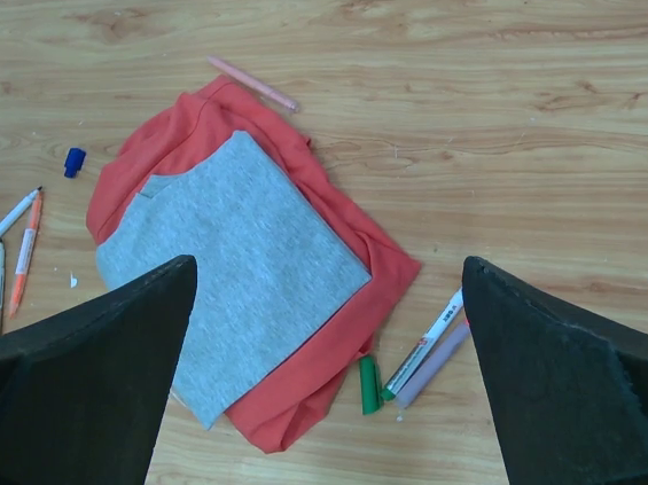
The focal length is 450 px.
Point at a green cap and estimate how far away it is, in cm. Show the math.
Location: (372, 398)
Opposite edges: (367, 355), (373, 412)
Size in the image = sqrt((373 - 367)^2 + (412 - 355)^2) = 57 px
True size ≈ 4.1 cm
Distance from the camera = focal length * true size / size in the image = 450 * 4.1 / 57 = 32.4 cm
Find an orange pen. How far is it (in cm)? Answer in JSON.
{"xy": [28, 244], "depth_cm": 46.2}
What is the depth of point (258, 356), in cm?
34.4
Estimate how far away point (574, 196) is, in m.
0.37
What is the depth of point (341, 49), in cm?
47.3
